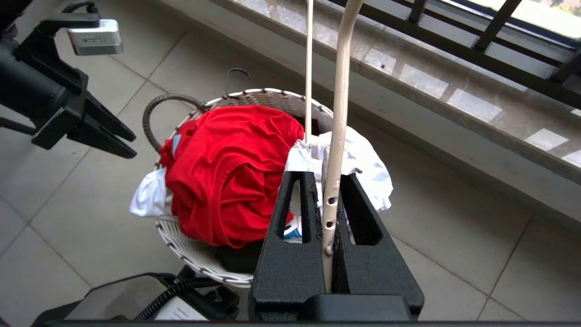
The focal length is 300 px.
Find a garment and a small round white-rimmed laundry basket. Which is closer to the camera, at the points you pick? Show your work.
Garment: pixel (224, 165), depth: about 43.1 cm
Small round white-rimmed laundry basket: pixel (196, 253), depth: about 51.8 cm
Depths: 43.1 < 51.8
Closer to the camera: garment
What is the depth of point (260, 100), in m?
0.56
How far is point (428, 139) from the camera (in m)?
0.71
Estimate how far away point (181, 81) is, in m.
0.98
